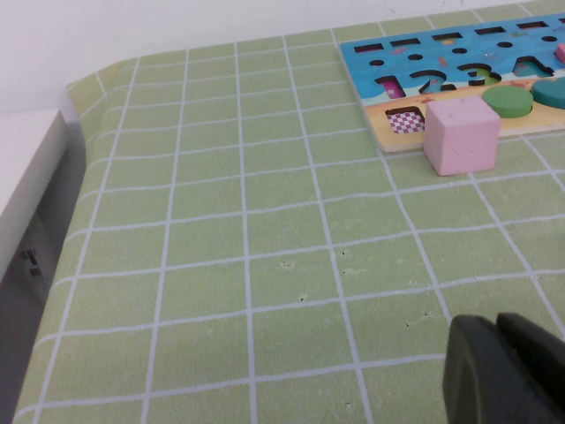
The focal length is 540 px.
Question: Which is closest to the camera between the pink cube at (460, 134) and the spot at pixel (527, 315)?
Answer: The spot at pixel (527, 315)

